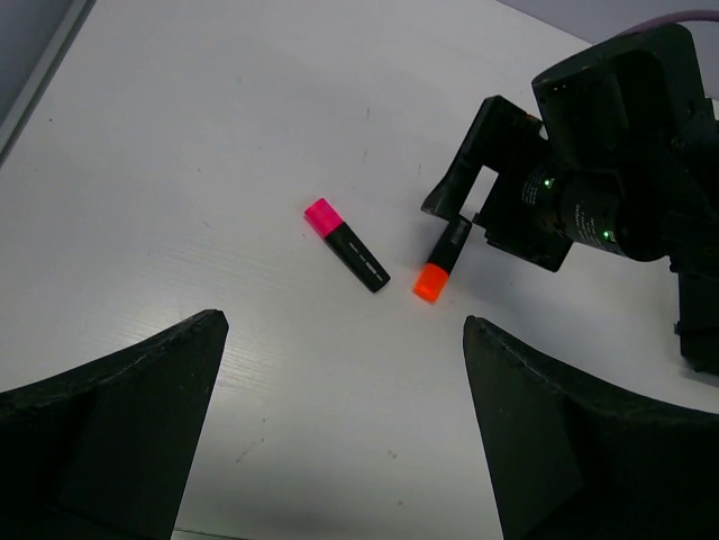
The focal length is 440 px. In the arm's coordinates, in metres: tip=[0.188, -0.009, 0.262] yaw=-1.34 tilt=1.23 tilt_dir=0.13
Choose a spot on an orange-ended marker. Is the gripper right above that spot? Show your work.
Orange-ended marker: at (445, 253)
Spot straight below the gripper: (265, 385)
Error right in the image ≈ 0.168 m
Error up in the image ≈ 0.136 m
Image right, in the arm's axes = (cos(yaw), sin(yaw)) = (cos(-1.34), sin(-1.34)) = (0.229, -0.973)
Image up, in the arm's axes = (-sin(yaw), cos(yaw)) = (0.973, 0.229)
Move = error right × image right + error up × image up = 0.168 × (0.229, -0.973) + 0.136 × (0.973, 0.229) = (0.171, -0.132) m
Goal = tip + move = (0.188, -0.009) + (0.171, -0.132) = (0.359, -0.141) m
Distance to move = √(0.171² + (-0.132)²) = 0.216 m
Lined up (within 0.02 m)? 0.216 ≥ 0.02, so no
